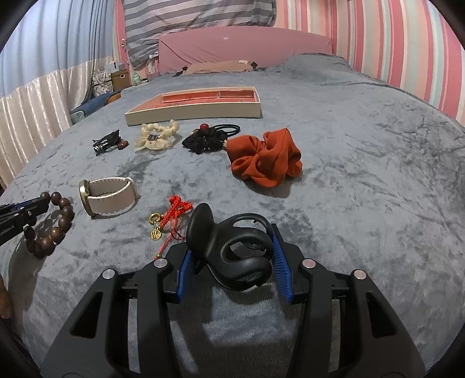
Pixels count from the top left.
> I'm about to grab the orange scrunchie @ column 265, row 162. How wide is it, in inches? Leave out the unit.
3.1
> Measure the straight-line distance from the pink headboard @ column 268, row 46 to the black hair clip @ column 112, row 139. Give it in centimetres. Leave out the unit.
192.3
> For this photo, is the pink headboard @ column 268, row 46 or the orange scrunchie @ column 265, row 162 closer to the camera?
orange scrunchie
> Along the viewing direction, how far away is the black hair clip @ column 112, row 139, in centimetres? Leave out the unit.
29.2
